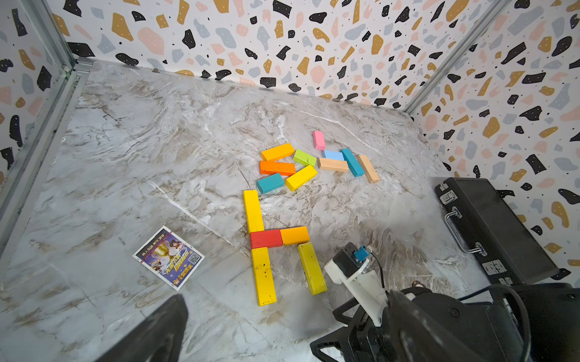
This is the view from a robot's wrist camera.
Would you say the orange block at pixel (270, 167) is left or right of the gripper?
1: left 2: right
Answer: 1: left
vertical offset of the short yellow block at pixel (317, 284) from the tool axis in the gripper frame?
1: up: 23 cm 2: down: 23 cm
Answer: 2: down: 23 cm
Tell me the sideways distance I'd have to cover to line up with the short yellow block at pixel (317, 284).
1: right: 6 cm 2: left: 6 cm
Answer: 1: right: 6 cm
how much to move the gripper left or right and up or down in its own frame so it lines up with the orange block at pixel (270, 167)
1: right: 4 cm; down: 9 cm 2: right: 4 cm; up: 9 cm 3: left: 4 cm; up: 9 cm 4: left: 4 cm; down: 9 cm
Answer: 4: left: 4 cm; down: 9 cm
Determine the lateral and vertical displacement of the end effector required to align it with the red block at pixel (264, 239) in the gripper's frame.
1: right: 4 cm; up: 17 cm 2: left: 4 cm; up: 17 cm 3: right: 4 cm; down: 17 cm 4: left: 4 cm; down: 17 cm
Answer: 4: left: 4 cm; down: 17 cm
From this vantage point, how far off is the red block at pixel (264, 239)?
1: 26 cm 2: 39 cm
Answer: 2: 39 cm
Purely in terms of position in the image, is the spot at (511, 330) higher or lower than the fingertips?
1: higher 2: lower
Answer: 2: lower
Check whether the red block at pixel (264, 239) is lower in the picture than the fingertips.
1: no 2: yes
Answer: 1: no
